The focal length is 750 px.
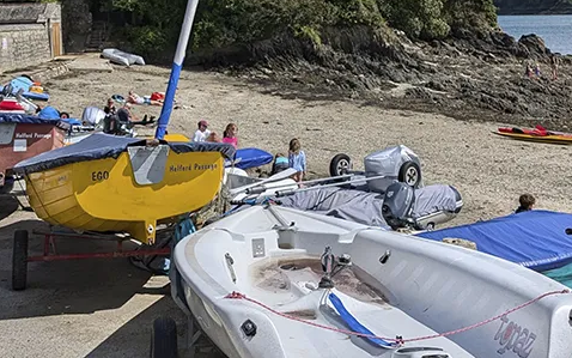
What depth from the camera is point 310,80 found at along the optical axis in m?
28.8

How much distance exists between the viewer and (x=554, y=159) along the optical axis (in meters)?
16.1

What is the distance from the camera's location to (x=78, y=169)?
6.86 meters

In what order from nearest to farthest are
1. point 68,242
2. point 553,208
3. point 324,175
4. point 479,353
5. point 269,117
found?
1. point 479,353
2. point 68,242
3. point 553,208
4. point 324,175
5. point 269,117

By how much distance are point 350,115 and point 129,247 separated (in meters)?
13.8

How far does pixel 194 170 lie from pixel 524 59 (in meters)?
34.4

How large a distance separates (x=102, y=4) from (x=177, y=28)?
4485mm

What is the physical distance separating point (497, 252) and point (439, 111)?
1669cm

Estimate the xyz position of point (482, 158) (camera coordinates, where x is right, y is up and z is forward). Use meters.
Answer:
(4.29, 0.44, 16.01)

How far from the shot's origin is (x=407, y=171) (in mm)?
11431

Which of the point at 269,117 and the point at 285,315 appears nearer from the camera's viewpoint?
the point at 285,315

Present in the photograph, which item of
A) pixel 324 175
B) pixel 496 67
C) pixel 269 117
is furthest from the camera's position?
pixel 496 67

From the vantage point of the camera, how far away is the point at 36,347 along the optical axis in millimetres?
6311

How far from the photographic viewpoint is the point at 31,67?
26.8 m

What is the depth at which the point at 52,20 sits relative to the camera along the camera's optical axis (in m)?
29.7

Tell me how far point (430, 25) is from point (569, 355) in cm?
3613

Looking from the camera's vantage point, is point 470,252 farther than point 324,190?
No

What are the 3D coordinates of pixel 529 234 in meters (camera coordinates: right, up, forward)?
(2.45, -0.56, 7.37)

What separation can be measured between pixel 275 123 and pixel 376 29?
14746 millimetres

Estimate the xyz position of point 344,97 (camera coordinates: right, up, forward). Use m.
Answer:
(2.00, 2.81, 25.67)

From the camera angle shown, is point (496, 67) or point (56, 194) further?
point (496, 67)

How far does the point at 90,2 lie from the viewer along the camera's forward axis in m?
35.2

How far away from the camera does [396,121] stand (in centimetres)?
2125
